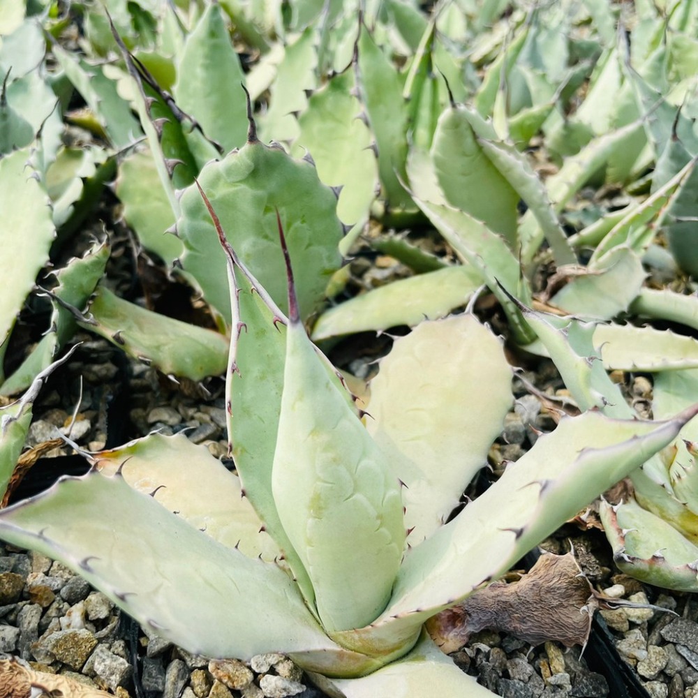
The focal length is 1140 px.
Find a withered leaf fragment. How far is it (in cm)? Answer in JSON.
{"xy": [524, 607], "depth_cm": 32.0}
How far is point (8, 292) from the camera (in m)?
0.361
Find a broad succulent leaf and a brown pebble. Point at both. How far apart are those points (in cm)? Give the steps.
Broad succulent leaf: at (333, 493), depth: about 26.6 cm
Brown pebble: at (231, 673), depth: about 31.3 cm
Gap across the image: about 6.3 cm
Depth gap = 31.3 - 26.6 = 4.7 cm
Total distance = sqrt(gap across the image^2 + depth gap^2) = sqrt(6.3^2 + 4.7^2) = 7.9 cm
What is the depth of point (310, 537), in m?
0.272
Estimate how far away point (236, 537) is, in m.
0.313
